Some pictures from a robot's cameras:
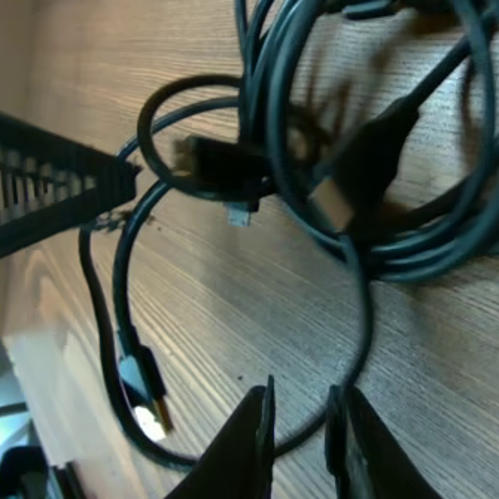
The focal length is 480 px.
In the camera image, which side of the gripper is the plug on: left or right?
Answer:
Right
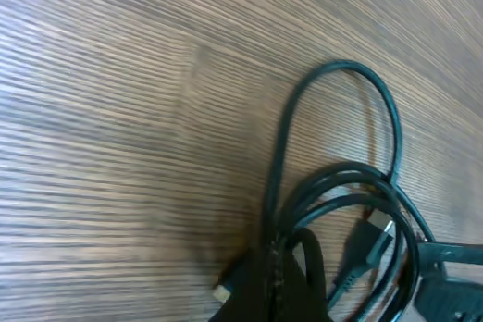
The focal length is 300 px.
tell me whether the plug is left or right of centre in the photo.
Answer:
Right
